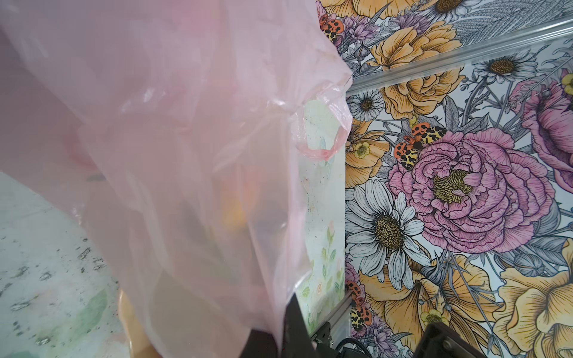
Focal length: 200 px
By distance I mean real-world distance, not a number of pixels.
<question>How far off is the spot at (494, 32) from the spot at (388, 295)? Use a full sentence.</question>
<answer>A straight line from the spot at (388, 295) to the spot at (494, 32) would be 0.785 meters long.</answer>
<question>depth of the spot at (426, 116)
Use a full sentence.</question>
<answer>Along the camera's viewing axis, the spot at (426, 116) is 0.667 meters out.</answer>
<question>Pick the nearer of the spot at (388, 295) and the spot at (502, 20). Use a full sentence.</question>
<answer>Between the spot at (502, 20) and the spot at (388, 295), the nearer to the camera turns out to be the spot at (502, 20).</answer>
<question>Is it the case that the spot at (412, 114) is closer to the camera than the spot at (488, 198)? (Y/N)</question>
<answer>N</answer>
